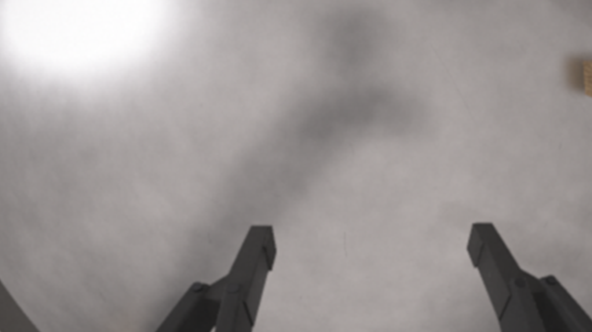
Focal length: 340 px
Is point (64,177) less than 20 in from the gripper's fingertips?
Yes.
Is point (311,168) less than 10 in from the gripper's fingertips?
Yes.
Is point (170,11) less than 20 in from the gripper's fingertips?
Yes.
